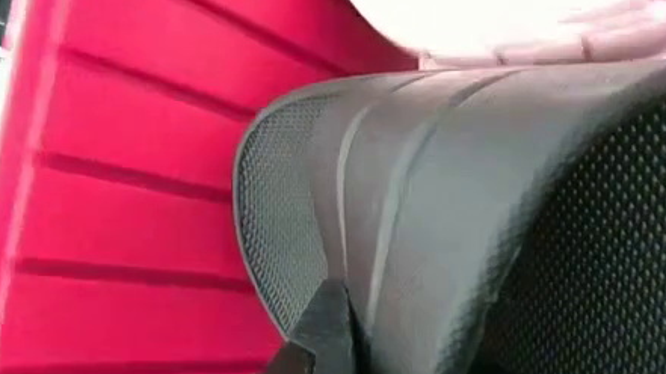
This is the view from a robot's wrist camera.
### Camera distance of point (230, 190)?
18.1 centimetres.

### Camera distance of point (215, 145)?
17.6 centimetres.

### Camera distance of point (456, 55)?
15.7 centimetres.

